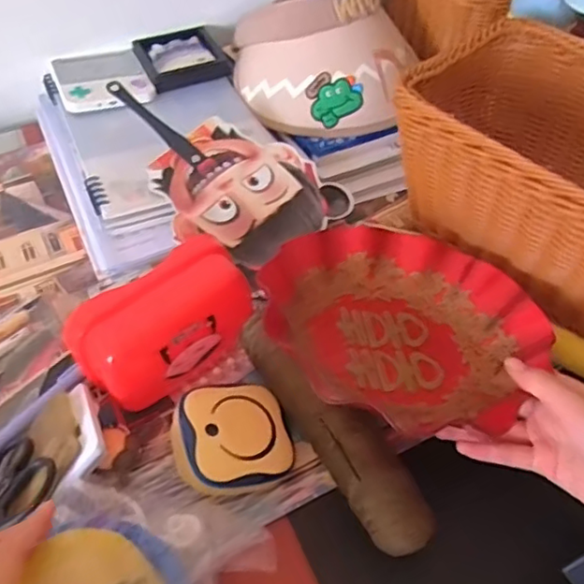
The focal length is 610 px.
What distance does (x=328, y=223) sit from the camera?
22.42 inches

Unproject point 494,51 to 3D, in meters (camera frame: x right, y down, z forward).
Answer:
(0.191, -0.226, 0.576)

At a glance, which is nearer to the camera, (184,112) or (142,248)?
(142,248)

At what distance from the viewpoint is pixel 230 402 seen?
423 millimetres

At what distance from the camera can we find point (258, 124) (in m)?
0.629

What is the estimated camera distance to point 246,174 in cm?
58.3

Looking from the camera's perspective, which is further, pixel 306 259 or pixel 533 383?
pixel 306 259

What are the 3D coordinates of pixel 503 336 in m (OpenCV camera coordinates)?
(0.158, 0.033, 0.456)

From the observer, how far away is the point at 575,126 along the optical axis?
574 mm

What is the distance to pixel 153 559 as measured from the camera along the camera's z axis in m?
0.350

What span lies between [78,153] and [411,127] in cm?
32.8

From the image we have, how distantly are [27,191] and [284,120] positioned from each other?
274 mm

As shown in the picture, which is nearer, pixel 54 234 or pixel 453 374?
pixel 453 374

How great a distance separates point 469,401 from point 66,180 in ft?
1.468

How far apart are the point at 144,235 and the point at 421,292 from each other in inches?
10.14

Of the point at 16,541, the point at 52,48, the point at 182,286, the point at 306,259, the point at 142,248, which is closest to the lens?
the point at 16,541

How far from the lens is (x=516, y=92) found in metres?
0.587

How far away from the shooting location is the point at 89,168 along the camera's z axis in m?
0.591

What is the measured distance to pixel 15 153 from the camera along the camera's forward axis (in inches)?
26.21

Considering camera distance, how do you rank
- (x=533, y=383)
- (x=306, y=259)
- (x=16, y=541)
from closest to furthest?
(x=16, y=541), (x=533, y=383), (x=306, y=259)

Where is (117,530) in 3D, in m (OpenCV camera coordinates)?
(-0.099, 0.135, 0.346)

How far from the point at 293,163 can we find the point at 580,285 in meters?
0.281

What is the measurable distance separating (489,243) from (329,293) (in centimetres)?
13.9
